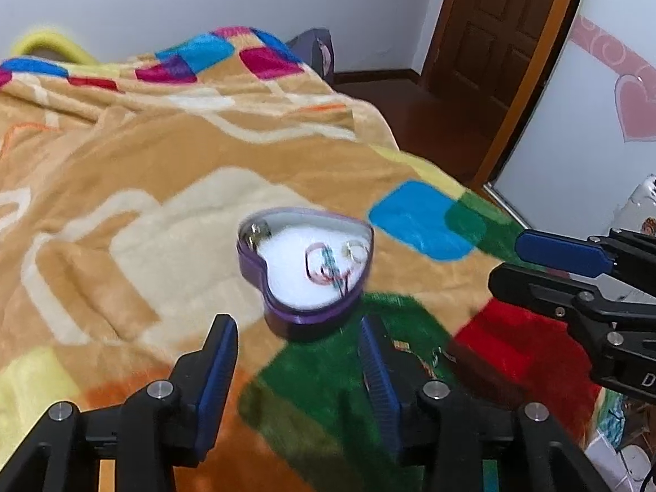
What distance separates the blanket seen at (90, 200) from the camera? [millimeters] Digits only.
277

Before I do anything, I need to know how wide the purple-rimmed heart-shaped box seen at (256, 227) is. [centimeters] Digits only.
9.2

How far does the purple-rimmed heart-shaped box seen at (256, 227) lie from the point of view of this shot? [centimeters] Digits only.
26.5

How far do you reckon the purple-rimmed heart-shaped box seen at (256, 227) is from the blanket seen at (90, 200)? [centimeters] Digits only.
16.3

